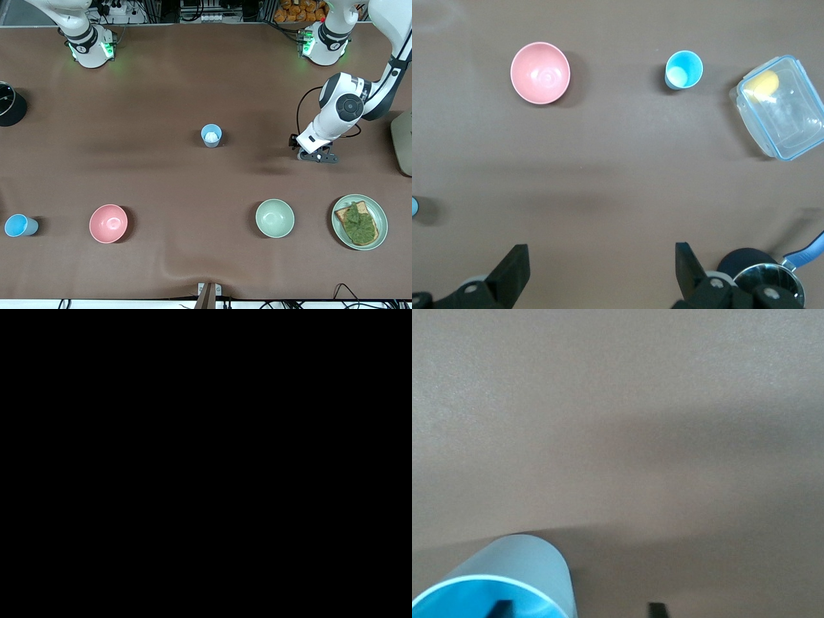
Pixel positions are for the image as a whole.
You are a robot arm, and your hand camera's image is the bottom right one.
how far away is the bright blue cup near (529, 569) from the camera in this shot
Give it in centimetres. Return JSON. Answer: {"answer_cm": 15.6}
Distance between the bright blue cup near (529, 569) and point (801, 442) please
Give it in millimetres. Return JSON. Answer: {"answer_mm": 170}
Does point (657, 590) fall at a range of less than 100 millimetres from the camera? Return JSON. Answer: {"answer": false}
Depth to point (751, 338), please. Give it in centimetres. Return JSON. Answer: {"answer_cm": 21.2}
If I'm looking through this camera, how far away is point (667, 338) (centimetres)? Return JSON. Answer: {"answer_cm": 20.9}
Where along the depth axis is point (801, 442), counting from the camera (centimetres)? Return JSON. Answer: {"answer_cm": 22.2}
